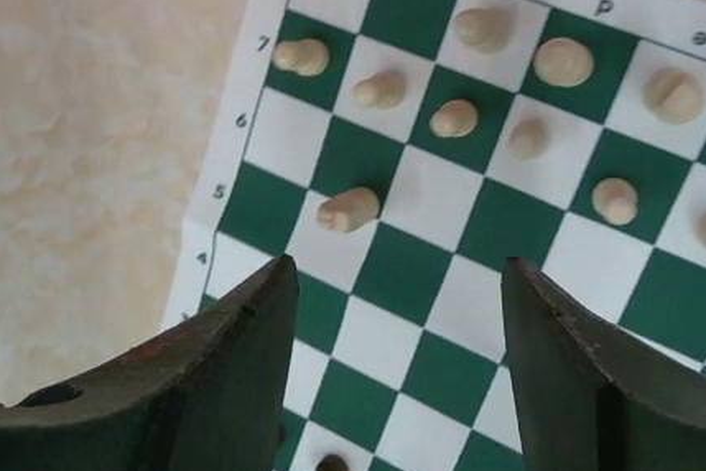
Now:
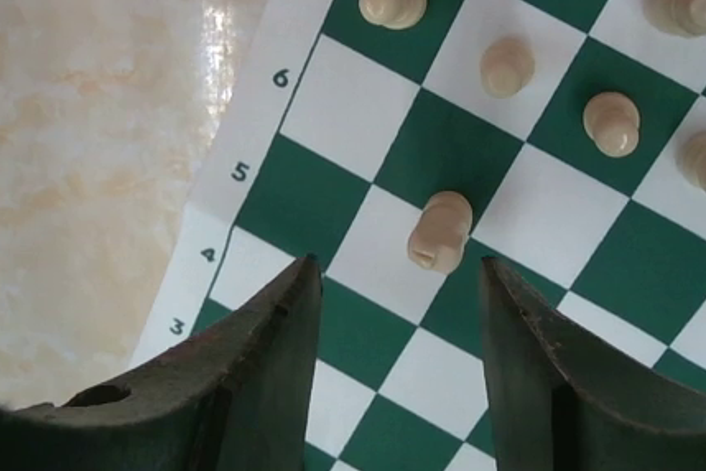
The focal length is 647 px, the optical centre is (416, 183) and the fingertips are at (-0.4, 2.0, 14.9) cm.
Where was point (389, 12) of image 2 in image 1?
[291, 59]
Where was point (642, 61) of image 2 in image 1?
[472, 75]
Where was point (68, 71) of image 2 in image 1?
[105, 136]
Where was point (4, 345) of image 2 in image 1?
[64, 352]
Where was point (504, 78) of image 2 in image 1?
[385, 100]
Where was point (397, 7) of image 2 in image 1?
[297, 58]
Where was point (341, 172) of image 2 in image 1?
[287, 183]
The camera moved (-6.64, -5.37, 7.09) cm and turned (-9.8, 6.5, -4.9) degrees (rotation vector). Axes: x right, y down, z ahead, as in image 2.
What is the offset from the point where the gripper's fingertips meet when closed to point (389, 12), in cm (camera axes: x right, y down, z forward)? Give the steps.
In image 1: (291, 59)
Lens distortion: small
With the camera's turn undone = (291, 59) rotated by (9.8, -6.5, 4.9) degrees = (221, -81)
Disparity in x = 221 - 389 = -168 px
Pixels from centre = 221 - 416 = -195 px
Depth = (focal length * move right - pixels from centre * move ahead) / disparity = (647 * (-6.64) - (-195) * 7.09) / (-168) = (-4296.08 - (-1382.55)) / (-168) = -2913.53 / (-168) = 17.3 cm
Right of the camera = (x - centre x) * depth / focal length = (389 - 416) * 17.3 / 647 = -0.7 cm
Down from the camera = (y - centre y) * depth / focal length = (12 - 183) * 17.3 / 647 = -4.6 cm
From the fingertips = (right, down, depth) - fingertips = (-0.7, -4.6, 17.3) - (-0.4, 2.0, 14.9) = (-0.3, -6.6, 2.4) cm
Between the fingers? no
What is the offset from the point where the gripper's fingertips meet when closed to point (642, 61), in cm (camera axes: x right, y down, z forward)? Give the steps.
In image 1: (472, 75)
Lens distortion: small
With the camera's turn undone = (472, 75) rotated by (9.8, -6.5, 4.9) degrees = (413, -40)
Disparity in x = 413 - 642 = -229 px
Pixels from centre = 413 - 416 = -3 px
Depth = (focal length * move right - pixels from centre * move ahead) / disparity = (647 * (-6.64) - (-3) * 7.09) / (-229) = (-4296.08 - (-21.27)) / (-229) = -4274.81 / (-229) = 18.7 cm
Right of the camera = (x - centre x) * depth / focal length = (642 - 416) * 18.7 / 647 = 6.5 cm
Down from the camera = (y - centre y) * depth / focal length = (61 - 183) * 18.7 / 647 = -3.5 cm
From the fingertips = (right, down, depth) - fingertips = (6.5, -3.5, 18.7) - (-0.4, 2.0, 14.9) = (6.9, -5.5, 3.8) cm
Between the fingers? no
